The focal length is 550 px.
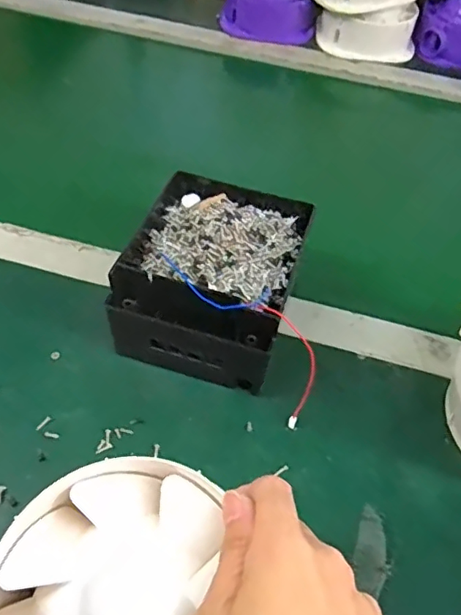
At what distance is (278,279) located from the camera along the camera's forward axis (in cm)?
38.7

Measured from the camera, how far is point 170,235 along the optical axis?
0.410 m

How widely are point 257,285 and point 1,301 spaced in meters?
0.211

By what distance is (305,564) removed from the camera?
208 millimetres

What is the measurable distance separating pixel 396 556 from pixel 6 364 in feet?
0.967

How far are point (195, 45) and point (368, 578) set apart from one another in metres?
0.695

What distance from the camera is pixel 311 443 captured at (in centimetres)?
37.6

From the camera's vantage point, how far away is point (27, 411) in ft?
1.242

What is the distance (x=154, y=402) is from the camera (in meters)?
0.393

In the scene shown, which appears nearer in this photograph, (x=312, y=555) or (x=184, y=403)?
(x=312, y=555)

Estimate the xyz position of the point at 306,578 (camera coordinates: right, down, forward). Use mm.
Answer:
(28, 99, 203)

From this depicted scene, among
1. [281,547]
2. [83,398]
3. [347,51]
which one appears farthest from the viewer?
[347,51]

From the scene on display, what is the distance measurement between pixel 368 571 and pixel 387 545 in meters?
0.020

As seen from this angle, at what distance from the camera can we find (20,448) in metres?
0.363

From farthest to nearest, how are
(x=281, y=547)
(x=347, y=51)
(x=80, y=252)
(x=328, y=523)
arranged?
1. (x=347, y=51)
2. (x=80, y=252)
3. (x=328, y=523)
4. (x=281, y=547)

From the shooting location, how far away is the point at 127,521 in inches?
10.46

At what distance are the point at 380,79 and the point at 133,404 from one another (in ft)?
1.846

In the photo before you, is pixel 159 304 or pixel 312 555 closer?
pixel 312 555

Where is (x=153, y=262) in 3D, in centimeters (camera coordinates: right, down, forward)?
(-5.6, -3.3, 39.8)

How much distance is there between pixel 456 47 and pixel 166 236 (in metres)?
0.573

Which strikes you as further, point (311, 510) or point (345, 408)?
point (345, 408)

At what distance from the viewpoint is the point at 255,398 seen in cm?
39.9

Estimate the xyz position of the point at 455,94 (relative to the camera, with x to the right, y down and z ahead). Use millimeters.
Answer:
(295, -279, 697)
